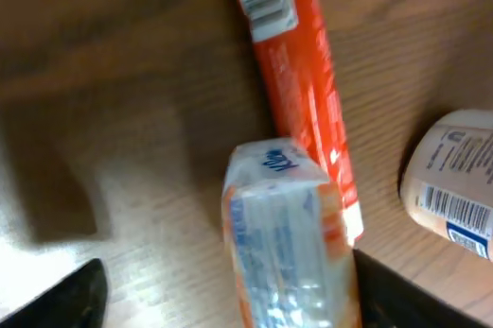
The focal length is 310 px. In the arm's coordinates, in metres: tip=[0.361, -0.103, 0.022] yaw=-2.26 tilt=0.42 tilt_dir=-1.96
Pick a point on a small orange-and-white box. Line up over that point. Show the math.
Small orange-and-white box: at (290, 248)
Going straight down, the gripper lands at: (217, 281)
Offset right in the picture ≈ 0.009 m
Offset up in the picture ≈ 0.023 m
Picture right, in the arm's axes = (cos(yaw), sin(yaw)) = (cos(-2.26), sin(-2.26)) = (-0.636, -0.772)
Picture up, in the arm's axes = (-sin(yaw), cos(yaw)) = (0.772, -0.636)
Move = offset right × picture right + offset up × picture up = 0.009 × (-0.636, -0.772) + 0.023 × (0.772, -0.636) = (0.012, -0.022) m
Target = tip + move = (0.361, -0.103) + (0.012, -0.022) = (0.373, -0.125) m
Length of the move = √(0.012² + (-0.022)²) = 0.025 m
Lined up before the move (within 0.02 m)? 0.025 ≥ 0.02, so no
